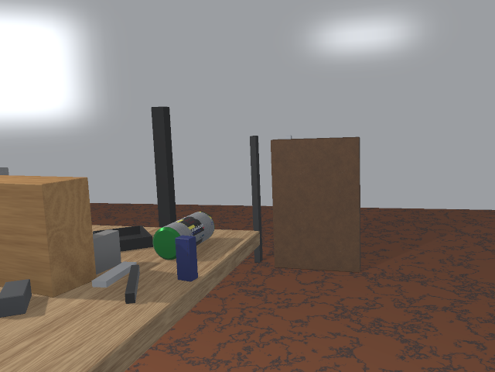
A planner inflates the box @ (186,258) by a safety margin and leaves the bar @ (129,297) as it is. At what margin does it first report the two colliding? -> 5.2 cm
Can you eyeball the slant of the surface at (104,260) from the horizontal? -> 90°
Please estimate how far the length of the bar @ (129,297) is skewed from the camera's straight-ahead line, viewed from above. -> 10°
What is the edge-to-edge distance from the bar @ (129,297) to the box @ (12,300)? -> 11.2 cm
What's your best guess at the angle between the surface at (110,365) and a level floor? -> 90°
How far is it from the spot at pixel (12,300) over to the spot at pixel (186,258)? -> 20.9 cm
